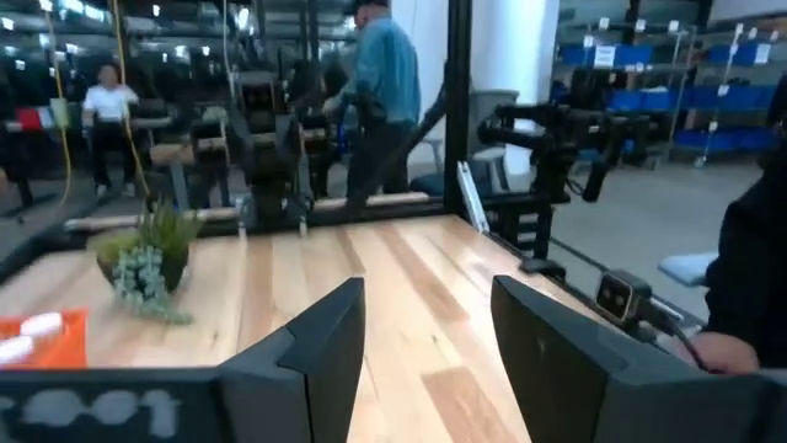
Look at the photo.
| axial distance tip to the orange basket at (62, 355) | 17.4 cm. |
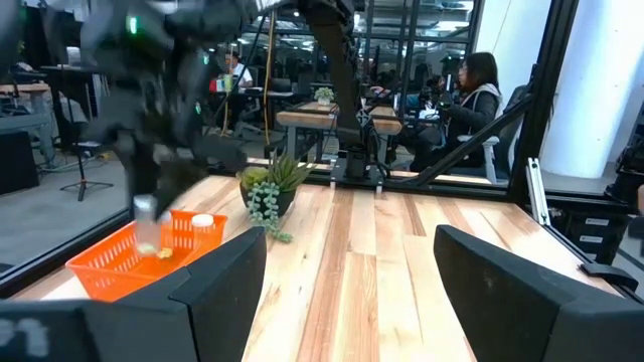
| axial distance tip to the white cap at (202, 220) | 28.1 cm. |
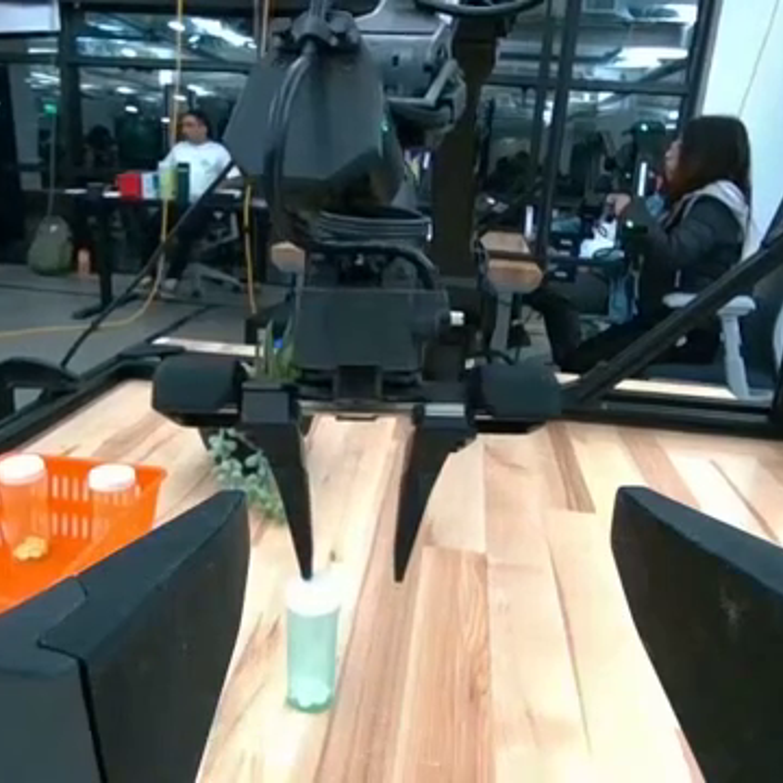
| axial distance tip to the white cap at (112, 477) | 28.1 cm. |
